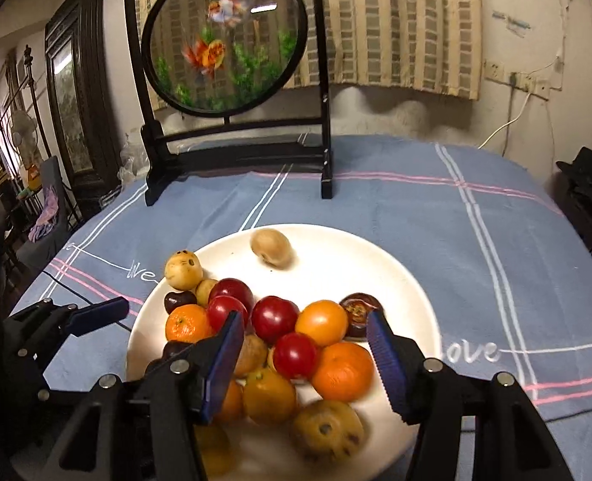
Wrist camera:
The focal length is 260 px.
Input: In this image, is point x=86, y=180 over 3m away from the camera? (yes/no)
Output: No.
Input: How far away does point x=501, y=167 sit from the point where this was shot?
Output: Approx. 39cm.
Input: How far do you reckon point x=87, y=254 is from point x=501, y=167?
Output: Approx. 78cm.
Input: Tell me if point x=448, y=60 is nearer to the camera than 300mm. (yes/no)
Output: No.
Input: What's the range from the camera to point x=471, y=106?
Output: Approx. 75cm.
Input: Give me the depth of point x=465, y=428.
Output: Approx. 12cm.
